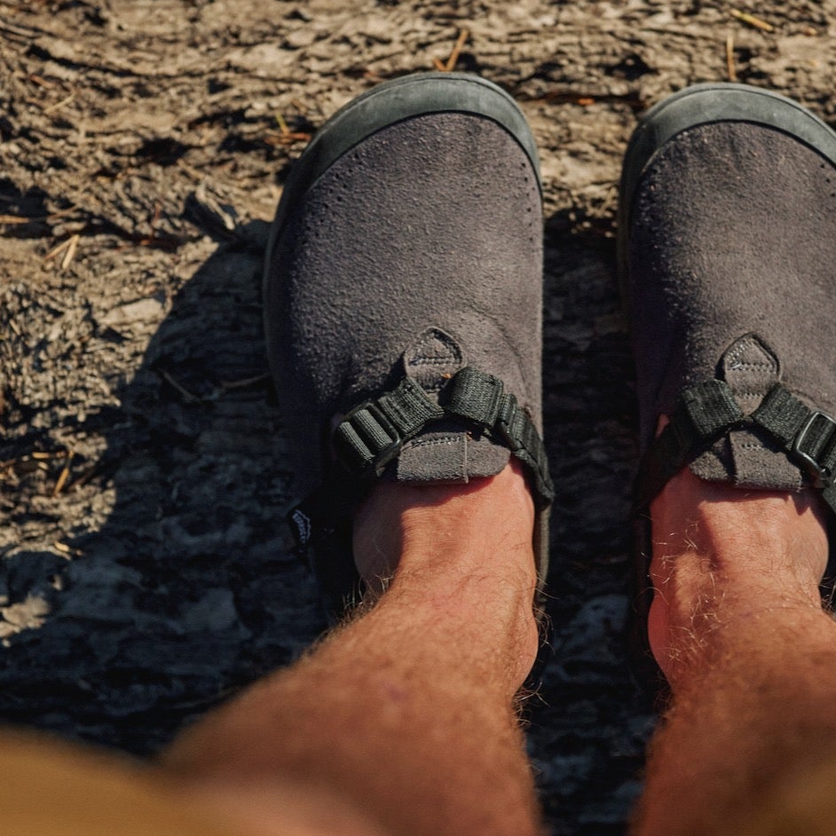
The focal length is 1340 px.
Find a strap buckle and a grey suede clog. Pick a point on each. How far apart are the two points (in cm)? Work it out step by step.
Strap buckle: pixel (382, 428), depth ≈ 51.0 cm
Grey suede clog: pixel (756, 318), depth ≈ 55.3 cm
Difference across the image ≈ 15.6 cm
Depth difference = 55.3 - 51.0 = 4.3 cm
Straight-line distance = √(difference across the image² + depth difference²) = √(15.6² + 4.3²) = 16.2 cm
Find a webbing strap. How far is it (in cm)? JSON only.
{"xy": [792, 440], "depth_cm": 51.3}
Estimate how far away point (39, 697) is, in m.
0.525
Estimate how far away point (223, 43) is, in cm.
54.4
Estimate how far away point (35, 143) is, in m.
0.522
